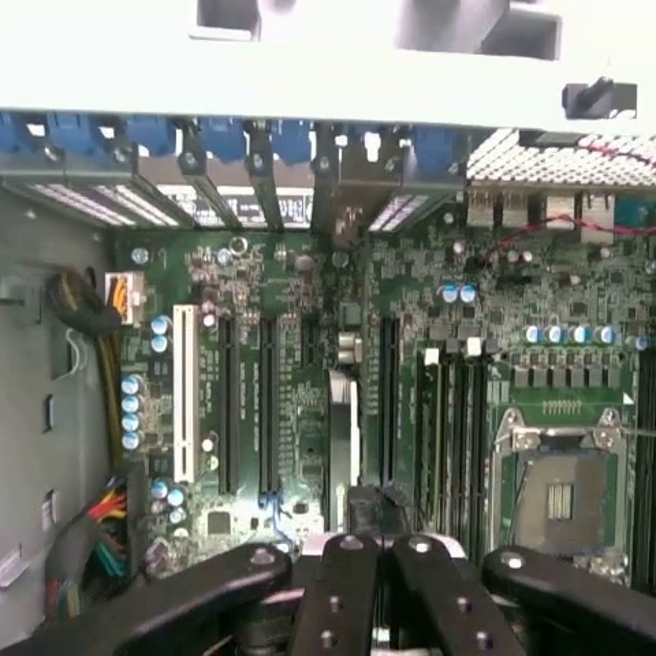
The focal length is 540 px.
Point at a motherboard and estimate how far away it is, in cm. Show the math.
Position in the image: (440, 368)
Edges: (122, 380), (638, 388)
Size in the image = √((638 − 122)² + (388 − 380)²) = 516 px
Actual size ≈ 27.3 cm
Distance = focal length × actual size ÷ size in the image = 540 × 27.3 ÷ 516 = 28.6 cm
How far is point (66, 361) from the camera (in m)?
0.23
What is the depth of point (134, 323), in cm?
26.7
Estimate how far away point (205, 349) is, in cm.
27.3
